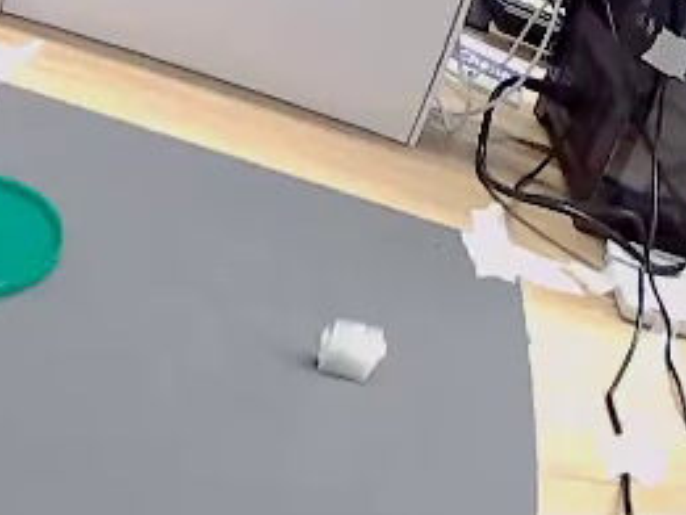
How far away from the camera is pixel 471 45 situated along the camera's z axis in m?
0.776

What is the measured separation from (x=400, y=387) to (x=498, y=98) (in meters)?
0.321

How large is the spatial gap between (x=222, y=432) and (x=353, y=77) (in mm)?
310

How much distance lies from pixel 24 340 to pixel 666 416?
1.225 ft

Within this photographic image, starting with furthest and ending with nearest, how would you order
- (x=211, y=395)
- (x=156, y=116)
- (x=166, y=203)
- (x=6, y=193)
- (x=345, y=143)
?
(x=345, y=143), (x=156, y=116), (x=166, y=203), (x=6, y=193), (x=211, y=395)

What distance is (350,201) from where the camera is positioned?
18.39 inches

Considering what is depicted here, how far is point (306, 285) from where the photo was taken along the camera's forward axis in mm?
389

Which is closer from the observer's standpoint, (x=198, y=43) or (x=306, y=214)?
(x=306, y=214)

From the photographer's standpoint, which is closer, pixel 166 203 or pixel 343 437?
pixel 343 437

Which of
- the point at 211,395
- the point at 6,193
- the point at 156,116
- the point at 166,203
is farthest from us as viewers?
the point at 156,116

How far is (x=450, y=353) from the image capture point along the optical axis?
1.254 feet

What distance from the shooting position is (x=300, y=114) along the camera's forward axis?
21.13 inches

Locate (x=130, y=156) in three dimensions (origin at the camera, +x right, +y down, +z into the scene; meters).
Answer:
(-0.125, -0.059, 0.427)

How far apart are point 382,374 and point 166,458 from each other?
12.0 cm

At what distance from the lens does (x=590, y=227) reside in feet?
1.756

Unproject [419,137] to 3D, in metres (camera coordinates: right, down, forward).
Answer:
(0.060, -0.091, 0.571)

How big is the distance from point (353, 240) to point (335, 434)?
0.148 metres

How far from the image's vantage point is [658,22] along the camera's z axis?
17.71 inches

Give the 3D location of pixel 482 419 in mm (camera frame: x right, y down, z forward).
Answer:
(74, 83, 352)

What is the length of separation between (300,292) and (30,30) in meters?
0.313

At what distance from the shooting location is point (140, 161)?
1.394ft

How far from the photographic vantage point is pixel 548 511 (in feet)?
1.023

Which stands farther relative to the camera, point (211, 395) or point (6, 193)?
point (6, 193)
